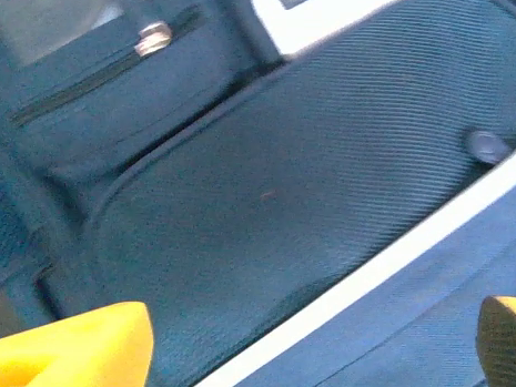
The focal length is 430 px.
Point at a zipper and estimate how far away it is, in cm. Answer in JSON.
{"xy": [191, 19], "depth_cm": 22.8}
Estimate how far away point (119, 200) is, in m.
0.20
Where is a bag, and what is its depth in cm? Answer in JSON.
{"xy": [239, 143], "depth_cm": 19.7}
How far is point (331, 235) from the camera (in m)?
0.18
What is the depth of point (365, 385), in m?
0.18
